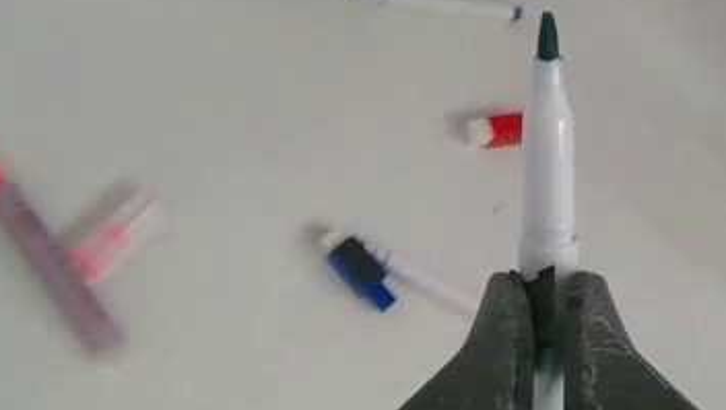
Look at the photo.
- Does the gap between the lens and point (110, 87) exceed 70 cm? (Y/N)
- N
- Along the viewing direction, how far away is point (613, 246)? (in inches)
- 16.6 in
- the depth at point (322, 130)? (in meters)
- 0.411 m
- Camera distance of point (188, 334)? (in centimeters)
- 36.4 cm
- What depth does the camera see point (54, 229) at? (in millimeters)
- 370 mm
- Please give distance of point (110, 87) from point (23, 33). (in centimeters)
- 3.9 cm
